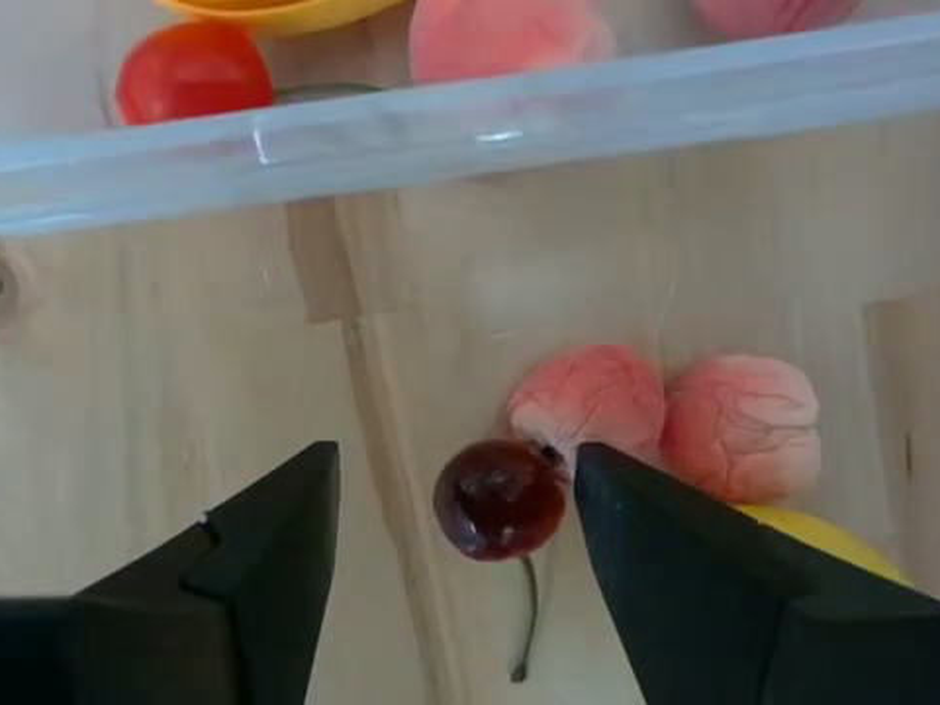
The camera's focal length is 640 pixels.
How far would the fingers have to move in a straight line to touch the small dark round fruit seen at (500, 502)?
It measures 0.3 in.

